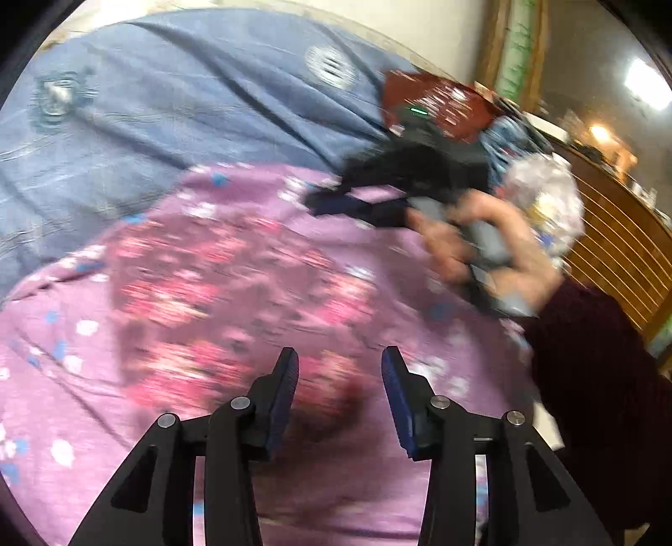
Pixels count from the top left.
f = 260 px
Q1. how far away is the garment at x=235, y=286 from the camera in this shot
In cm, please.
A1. Around 20.0 centimetres.

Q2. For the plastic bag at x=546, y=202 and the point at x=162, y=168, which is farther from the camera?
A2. The plastic bag at x=546, y=202.

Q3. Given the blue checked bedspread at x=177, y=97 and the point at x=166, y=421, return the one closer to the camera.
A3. The point at x=166, y=421.

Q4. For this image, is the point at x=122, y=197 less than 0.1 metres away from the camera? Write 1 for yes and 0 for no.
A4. 0

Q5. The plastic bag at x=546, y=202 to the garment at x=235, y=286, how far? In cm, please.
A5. Around 55.4 centimetres.

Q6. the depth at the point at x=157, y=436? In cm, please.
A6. Around 5.4 centimetres.

